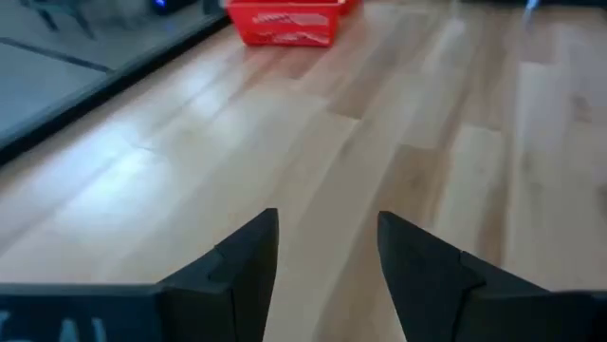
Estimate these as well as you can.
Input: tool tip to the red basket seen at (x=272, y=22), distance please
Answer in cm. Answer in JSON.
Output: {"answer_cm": 36.1}
